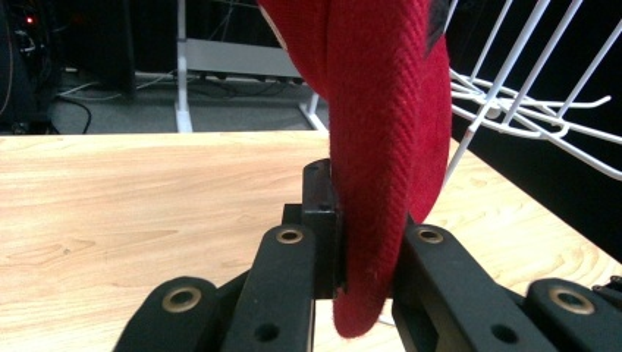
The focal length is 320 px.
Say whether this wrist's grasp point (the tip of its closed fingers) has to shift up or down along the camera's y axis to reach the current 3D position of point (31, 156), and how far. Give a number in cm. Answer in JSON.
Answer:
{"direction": "up", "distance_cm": 3.0}

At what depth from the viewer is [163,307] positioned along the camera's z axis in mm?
55

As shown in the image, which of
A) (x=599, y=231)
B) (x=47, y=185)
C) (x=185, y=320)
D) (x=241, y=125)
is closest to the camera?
(x=185, y=320)

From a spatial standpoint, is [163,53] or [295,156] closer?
[295,156]

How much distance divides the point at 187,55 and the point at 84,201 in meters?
1.359

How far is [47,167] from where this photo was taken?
0.352 meters

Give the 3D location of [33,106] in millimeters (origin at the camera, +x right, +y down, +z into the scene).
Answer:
(-1042, -263, 1184)

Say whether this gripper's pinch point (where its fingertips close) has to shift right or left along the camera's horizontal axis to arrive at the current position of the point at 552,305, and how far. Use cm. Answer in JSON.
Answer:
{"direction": "right", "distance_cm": 3.3}

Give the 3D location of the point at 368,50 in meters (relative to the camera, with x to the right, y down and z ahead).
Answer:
(0.011, -0.024, 0.060)

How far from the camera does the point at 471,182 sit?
54.6 centimetres

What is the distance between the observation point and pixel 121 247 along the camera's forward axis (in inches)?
11.60

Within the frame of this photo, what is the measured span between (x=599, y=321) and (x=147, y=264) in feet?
1.019

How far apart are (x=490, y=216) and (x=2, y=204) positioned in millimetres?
590

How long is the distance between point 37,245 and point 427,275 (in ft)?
1.120

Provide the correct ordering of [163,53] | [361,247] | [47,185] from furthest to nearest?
1. [163,53]
2. [47,185]
3. [361,247]

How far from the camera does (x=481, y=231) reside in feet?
1.444

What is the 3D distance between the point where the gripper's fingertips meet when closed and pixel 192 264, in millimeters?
232

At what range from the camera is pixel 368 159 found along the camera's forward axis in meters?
0.068

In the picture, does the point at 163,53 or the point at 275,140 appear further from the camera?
the point at 163,53

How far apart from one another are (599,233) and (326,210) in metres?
1.304

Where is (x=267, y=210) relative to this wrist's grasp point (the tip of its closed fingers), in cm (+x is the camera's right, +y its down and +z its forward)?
(-6.1, 3.3, 26.4)

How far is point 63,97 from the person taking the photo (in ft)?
4.991

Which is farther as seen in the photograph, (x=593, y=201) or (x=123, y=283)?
(x=593, y=201)

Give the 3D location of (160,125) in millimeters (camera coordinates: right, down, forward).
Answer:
(-716, -243, 1511)

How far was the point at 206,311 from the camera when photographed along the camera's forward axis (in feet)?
0.178

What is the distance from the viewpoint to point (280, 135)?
52.4 cm
